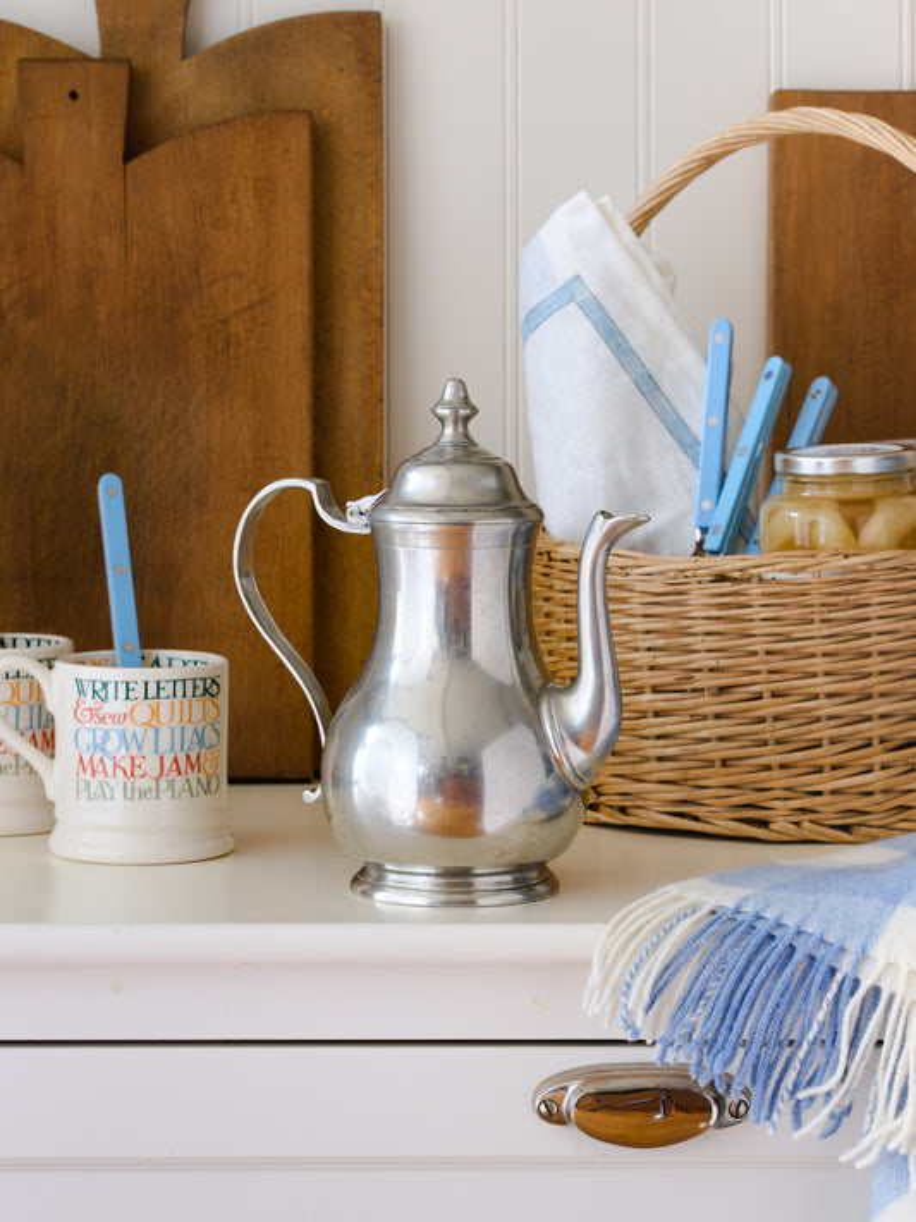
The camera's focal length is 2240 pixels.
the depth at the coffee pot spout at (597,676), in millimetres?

Approximately 954 millimetres.

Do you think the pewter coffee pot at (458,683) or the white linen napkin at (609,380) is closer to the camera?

The pewter coffee pot is closer.

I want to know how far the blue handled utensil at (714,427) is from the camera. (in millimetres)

1082 millimetres from the camera.

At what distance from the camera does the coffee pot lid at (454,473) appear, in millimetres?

Looks like 961 millimetres.

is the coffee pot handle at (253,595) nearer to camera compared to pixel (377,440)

yes

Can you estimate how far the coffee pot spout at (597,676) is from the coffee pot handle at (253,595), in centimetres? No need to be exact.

17 centimetres

